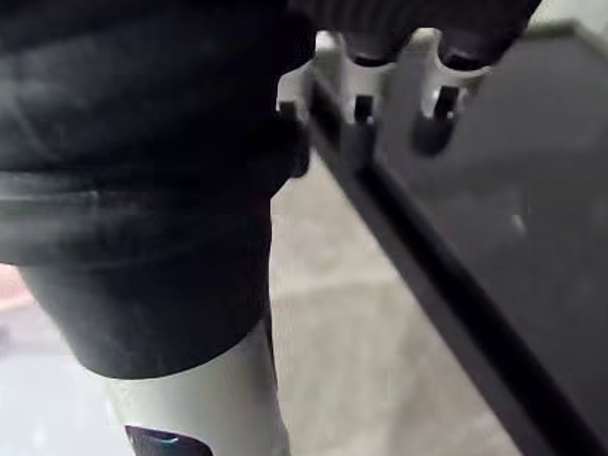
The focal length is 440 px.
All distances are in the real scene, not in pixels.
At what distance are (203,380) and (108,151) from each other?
0.119 feet

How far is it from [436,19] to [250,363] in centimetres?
7.9

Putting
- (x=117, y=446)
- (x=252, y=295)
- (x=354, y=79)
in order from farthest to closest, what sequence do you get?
(x=117, y=446) → (x=354, y=79) → (x=252, y=295)

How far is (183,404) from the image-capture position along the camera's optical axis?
0.221ft

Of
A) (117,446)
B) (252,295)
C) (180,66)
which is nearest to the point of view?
(180,66)

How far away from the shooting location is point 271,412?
81 millimetres

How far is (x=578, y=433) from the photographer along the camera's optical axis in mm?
209

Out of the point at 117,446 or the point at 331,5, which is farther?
the point at 117,446

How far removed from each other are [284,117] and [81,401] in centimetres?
69.0

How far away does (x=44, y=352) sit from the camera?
2.186 ft

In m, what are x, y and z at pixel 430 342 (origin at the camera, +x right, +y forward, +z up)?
(0.065, 0.228, -0.059)

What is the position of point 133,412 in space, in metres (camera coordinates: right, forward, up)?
(-0.025, 0.069, -0.028)

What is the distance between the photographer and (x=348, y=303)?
234 millimetres

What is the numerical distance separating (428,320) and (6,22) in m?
0.225

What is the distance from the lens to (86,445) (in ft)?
1.989

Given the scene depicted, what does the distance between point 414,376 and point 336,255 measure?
0.076 meters

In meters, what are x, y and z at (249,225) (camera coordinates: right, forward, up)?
(-0.008, 0.065, 0.000)

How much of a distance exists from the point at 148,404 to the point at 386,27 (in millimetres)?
82

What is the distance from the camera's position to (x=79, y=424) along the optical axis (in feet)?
2.031

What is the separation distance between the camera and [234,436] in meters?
0.074

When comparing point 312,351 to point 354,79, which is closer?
point 354,79

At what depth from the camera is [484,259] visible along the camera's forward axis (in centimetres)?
26.2
